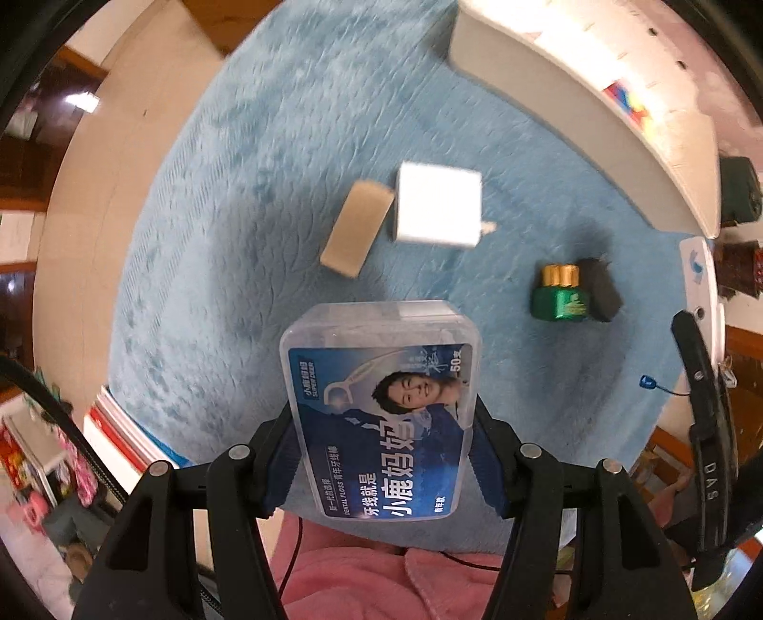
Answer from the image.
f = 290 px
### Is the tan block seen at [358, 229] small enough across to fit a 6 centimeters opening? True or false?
true

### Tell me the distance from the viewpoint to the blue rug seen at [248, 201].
19.3 centimeters

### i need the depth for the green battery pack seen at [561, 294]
18.4 centimeters

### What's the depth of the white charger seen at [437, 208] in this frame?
17.5 centimeters

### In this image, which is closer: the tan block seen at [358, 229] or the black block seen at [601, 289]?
the tan block

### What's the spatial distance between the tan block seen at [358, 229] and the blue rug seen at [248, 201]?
9.8 centimeters

